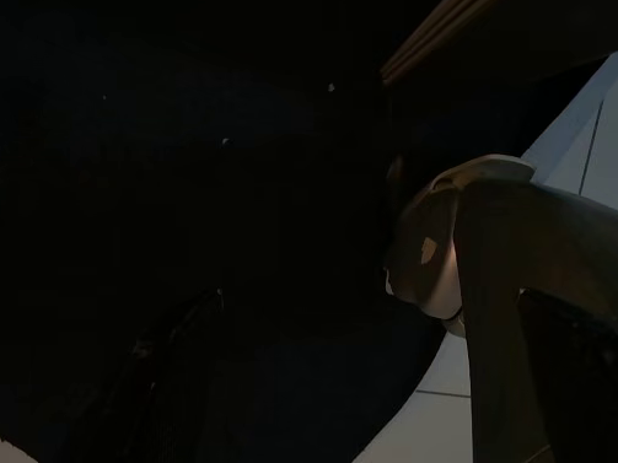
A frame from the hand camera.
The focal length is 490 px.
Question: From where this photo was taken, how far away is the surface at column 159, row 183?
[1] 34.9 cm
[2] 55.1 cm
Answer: [2] 55.1 cm

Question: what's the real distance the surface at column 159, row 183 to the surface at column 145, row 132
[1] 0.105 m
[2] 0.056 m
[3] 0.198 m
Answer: [2] 0.056 m

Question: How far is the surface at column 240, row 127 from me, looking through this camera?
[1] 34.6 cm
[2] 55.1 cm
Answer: [2] 55.1 cm

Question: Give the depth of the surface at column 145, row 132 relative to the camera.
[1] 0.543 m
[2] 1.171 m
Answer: [1] 0.543 m

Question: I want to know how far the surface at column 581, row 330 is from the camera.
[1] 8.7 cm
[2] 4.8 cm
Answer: [1] 8.7 cm

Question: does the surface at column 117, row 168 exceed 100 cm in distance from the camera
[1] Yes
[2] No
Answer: [2] No

